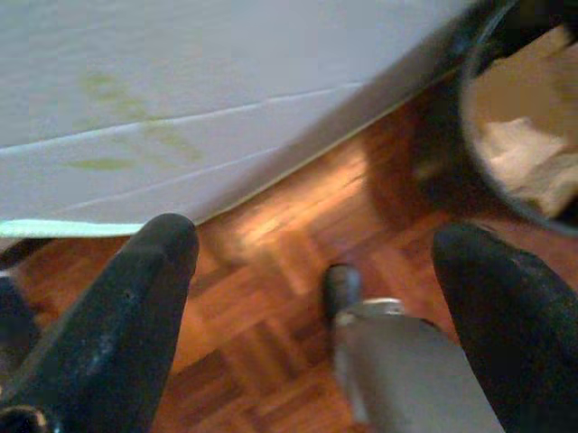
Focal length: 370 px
[request] The parquet floor at <270, 262> is how far from the camera? Measure in cm. Round it.
[reply] Approximately 64 centimetres
[request] The surface at <490, 150> is how far from the camera? Measure in cm. Round it.
[reply] Approximately 45 centimetres
[request] The surface at <212, 374> is how far from the camera? Measure in cm. Round it.
[reply] Approximately 64 centimetres
